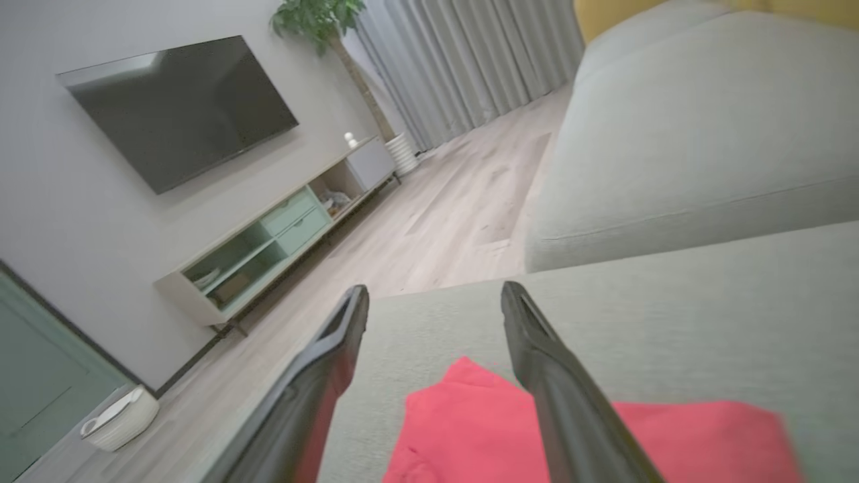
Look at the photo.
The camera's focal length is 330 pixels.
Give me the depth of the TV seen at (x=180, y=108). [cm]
192.7 centimeters
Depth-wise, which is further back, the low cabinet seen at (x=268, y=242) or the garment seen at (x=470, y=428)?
the low cabinet
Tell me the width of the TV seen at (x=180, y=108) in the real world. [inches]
28.8 inches
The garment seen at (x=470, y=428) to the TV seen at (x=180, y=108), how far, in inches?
99.7 inches
